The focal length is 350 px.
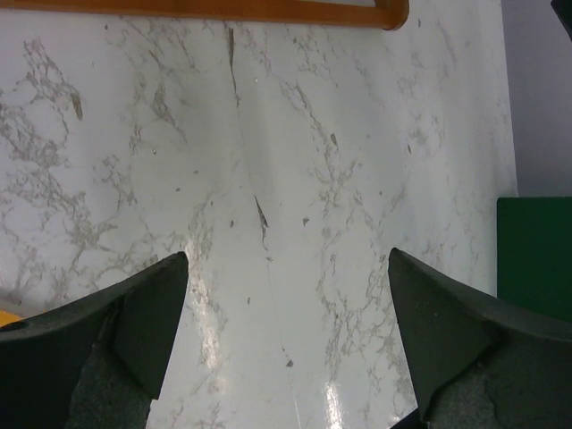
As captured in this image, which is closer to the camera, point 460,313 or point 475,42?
point 460,313

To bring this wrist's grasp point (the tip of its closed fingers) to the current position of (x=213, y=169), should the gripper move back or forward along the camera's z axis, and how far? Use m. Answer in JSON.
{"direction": "forward", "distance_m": 0.176}

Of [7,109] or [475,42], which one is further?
[475,42]

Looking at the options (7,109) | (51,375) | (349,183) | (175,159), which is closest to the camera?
(51,375)

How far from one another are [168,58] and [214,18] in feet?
0.18

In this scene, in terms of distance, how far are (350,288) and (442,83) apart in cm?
32.6

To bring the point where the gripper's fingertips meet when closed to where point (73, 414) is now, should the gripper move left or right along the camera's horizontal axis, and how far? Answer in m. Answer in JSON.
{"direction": "left", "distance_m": 0.045}

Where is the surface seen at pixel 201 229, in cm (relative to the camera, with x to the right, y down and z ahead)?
(-8.2, 1.2, 32.1)

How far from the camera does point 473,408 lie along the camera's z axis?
0.08m

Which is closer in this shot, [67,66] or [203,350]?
[67,66]

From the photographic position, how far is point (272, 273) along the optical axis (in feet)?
1.18

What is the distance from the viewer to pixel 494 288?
0.59 m

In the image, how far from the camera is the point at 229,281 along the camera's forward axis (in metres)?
0.34

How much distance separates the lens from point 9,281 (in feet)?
0.81

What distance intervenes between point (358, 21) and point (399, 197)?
0.22 m

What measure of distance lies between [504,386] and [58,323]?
9.4 centimetres

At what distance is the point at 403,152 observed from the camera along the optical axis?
1.514ft

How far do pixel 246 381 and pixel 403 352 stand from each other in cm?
23.3

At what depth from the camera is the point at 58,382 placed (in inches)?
2.66

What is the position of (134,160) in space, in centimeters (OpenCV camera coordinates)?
(-13.0, -4.6, 29.0)

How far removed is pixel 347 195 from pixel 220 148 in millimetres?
161

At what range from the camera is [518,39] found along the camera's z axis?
0.62 meters

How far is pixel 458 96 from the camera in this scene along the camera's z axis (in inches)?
20.67

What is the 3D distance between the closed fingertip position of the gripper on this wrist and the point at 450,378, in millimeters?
76

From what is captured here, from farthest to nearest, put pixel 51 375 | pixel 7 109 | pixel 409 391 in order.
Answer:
1. pixel 409 391
2. pixel 7 109
3. pixel 51 375

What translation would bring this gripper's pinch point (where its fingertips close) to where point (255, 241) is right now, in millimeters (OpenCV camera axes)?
(-34, 7, 200)

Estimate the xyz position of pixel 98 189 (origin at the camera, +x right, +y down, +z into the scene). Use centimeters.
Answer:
(-15.3, -2.1, 27.6)
